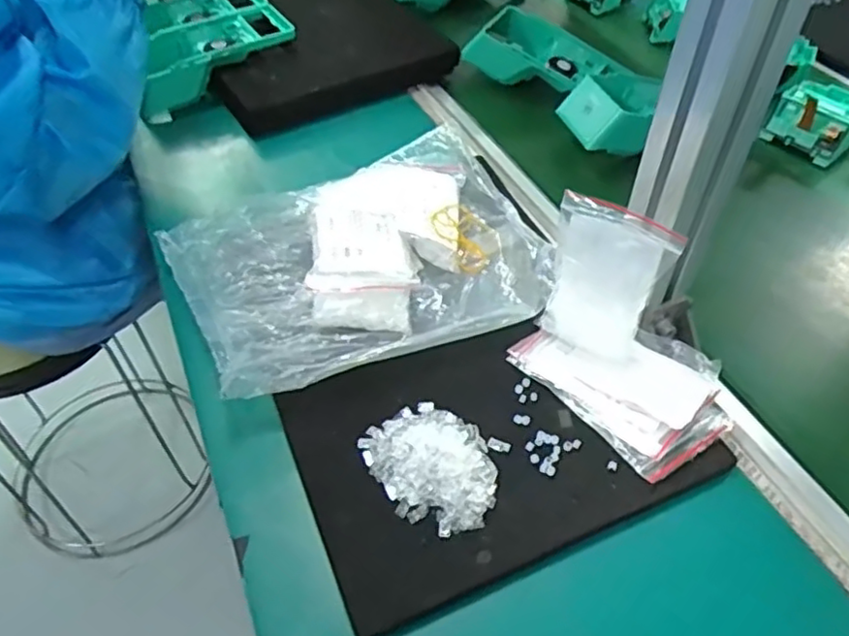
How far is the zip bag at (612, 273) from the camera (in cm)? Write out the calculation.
Endpoints: (628, 209), (567, 342)
Real size ≈ 9.7 cm
Size in the image = √((628 − 567)² + (342 − 209)²) = 146 px
Focal length ≈ 650 px
Depth = focal length × real size / size in the image = 650 × 9.7 / 146 = 43.2 cm
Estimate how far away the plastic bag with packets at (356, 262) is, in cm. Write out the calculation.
Endpoints: (199, 329), (517, 211)
Real size ≈ 26.2 cm
Size in the image = √((517 − 199)² + (329 − 211)²) = 339 px
Depth = focal length × real size / size in the image = 650 × 26.2 / 339 = 50.2 cm
